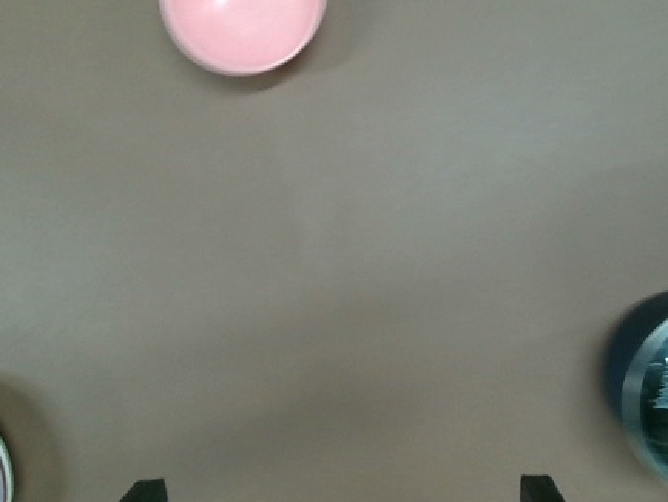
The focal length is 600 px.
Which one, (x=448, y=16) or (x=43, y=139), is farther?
(x=43, y=139)

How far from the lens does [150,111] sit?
58.0cm

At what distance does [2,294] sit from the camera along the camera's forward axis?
61.0 cm

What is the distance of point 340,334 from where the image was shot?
1.865ft

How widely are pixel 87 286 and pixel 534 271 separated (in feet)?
1.408

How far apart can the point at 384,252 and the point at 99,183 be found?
11.03 inches

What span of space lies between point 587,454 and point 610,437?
2.7 centimetres

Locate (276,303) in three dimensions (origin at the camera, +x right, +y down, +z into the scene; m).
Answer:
(-0.053, 0.050, 0.575)

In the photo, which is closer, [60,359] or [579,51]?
[579,51]

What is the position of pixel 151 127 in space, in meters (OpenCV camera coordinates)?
(-0.170, -0.116, 0.580)

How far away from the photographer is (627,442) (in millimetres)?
541

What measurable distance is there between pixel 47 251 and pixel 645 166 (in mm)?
572

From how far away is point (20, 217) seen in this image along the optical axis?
0.603 m

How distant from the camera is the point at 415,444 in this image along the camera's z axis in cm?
56.7

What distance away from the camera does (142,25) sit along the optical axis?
0.576m

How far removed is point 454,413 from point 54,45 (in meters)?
0.513

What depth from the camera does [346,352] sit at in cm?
56.9

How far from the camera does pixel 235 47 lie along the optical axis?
0.548m

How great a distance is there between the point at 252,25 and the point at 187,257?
0.222 metres

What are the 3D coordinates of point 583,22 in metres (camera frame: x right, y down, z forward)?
(0.225, -0.205, 0.524)

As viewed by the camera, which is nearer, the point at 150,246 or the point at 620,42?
the point at 620,42
